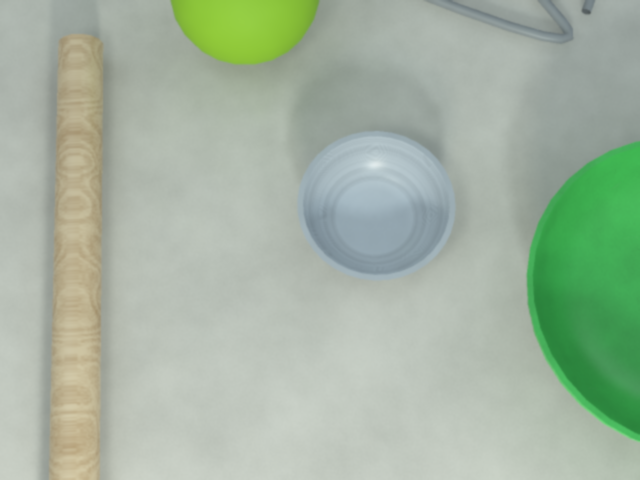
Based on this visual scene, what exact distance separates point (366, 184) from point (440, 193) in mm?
42

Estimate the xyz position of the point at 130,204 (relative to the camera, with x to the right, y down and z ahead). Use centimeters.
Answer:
(-10.3, -1.9, 60.1)

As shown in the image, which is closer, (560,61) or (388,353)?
(388,353)

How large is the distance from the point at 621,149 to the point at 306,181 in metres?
0.16

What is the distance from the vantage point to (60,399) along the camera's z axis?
0.54m

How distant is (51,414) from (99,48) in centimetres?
20.2

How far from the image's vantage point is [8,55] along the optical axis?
0.63m

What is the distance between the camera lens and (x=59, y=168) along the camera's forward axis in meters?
0.58

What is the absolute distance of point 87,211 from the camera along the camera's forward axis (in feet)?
1.88

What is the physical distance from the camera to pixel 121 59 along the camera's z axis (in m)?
0.63

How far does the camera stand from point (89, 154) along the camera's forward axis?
584 millimetres

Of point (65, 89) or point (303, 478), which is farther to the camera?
point (65, 89)

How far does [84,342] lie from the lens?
1.815 ft

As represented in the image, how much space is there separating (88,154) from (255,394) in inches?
6.07

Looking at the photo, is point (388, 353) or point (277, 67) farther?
point (277, 67)

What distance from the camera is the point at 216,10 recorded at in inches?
22.24

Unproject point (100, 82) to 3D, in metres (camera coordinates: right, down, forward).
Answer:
(-0.120, -0.086, 0.604)

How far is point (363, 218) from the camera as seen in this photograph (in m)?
0.59

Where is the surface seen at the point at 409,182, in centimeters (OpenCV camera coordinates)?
(4.8, -3.1, 59.7)

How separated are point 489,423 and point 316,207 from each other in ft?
0.47

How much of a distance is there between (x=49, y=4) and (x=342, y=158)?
0.647ft
